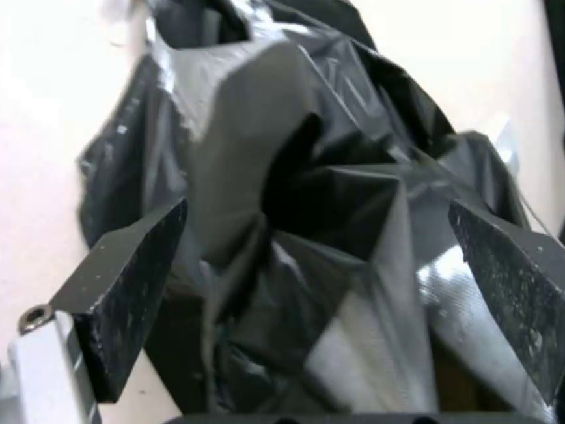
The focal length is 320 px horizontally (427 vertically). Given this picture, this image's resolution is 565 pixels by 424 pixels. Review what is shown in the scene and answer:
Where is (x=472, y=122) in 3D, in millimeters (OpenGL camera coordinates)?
(318, 113, -518)

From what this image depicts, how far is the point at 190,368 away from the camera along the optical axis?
0.846ft

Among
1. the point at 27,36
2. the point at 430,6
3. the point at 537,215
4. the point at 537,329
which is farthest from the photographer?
the point at 537,215

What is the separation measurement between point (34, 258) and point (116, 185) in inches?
2.79

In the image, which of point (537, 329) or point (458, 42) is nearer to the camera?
point (537, 329)

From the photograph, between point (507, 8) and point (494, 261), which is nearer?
point (494, 261)

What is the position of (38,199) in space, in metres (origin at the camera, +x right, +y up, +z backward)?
(-0.185, 0.007, -0.243)

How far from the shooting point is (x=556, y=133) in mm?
707

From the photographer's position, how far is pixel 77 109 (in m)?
0.26

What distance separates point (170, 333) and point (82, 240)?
9.0cm

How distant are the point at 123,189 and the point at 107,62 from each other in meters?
0.08

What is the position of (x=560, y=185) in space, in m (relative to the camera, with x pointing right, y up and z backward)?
(0.662, 0.046, -0.728)

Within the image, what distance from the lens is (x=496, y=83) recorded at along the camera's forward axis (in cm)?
55.7

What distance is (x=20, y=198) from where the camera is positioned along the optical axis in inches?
9.36

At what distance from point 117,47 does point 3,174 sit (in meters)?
0.11

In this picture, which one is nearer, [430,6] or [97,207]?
[97,207]

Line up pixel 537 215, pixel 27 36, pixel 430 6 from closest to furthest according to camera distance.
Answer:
pixel 27 36 → pixel 430 6 → pixel 537 215

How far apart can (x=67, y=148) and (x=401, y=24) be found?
39.8cm

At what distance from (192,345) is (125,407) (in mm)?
72

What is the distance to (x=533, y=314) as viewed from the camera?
0.268 ft

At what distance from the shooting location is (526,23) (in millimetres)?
614

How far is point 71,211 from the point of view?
254 mm

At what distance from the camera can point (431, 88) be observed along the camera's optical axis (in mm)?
457
